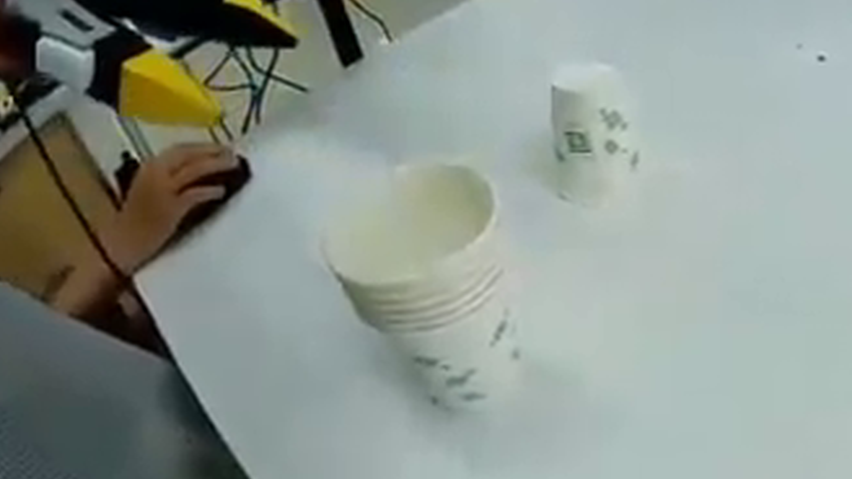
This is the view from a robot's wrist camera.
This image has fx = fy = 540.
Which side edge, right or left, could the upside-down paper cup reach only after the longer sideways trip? left
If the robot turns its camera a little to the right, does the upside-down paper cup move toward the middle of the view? yes
